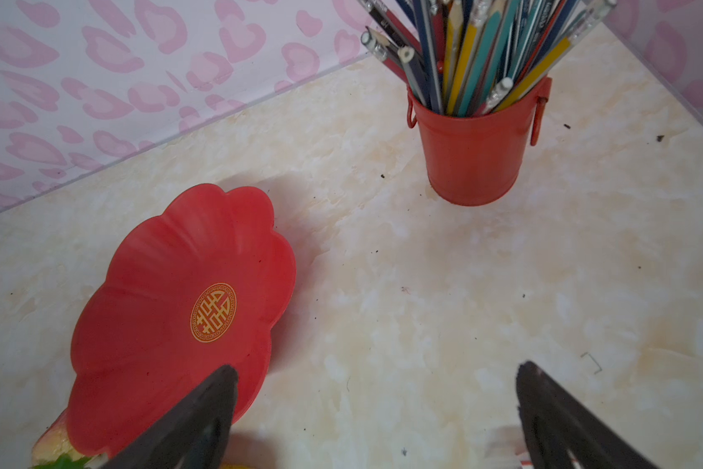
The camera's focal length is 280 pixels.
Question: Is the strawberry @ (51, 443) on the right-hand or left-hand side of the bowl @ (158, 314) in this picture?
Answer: left

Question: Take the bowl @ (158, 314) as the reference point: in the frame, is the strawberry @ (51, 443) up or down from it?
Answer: down

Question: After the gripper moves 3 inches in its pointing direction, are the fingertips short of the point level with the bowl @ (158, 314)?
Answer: yes

